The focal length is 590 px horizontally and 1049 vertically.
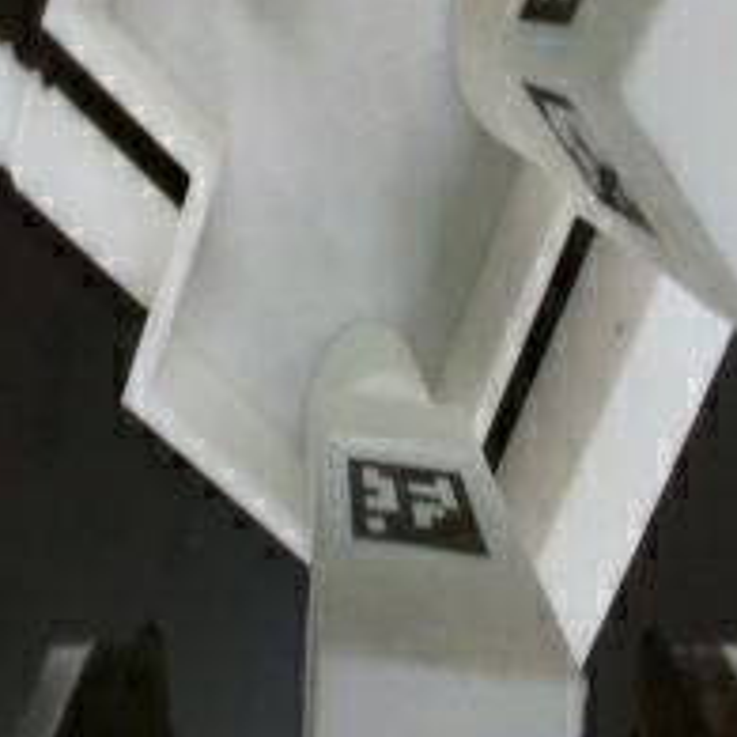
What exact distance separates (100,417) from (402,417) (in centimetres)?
8.3

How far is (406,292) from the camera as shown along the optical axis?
0.15 m

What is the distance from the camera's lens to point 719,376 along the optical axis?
173 millimetres

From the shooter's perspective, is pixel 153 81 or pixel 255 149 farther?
pixel 255 149

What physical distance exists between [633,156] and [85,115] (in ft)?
0.39

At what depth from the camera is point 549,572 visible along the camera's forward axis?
14.6cm

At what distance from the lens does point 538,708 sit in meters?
0.07

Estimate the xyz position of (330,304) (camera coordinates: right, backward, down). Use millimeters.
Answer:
(-10, -152, -9)

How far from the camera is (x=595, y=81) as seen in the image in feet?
0.23

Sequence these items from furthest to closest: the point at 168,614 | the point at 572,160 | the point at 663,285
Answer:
the point at 168,614 → the point at 663,285 → the point at 572,160

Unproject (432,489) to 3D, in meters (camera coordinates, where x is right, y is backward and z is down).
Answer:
(0.011, -0.100, 0.011)

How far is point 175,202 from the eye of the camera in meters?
0.14

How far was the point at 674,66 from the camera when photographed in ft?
0.21

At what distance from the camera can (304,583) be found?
16.8 cm

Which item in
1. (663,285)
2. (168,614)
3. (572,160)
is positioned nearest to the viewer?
(572,160)

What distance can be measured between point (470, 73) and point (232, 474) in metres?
0.07

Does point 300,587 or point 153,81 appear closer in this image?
point 153,81

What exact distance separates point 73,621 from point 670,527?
172 millimetres

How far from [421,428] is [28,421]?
102mm

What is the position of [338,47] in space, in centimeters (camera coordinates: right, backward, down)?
(-0.7, -14.1, -4.3)

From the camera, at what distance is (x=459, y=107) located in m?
0.15

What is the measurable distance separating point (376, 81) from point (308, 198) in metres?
0.02

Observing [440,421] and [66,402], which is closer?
[440,421]
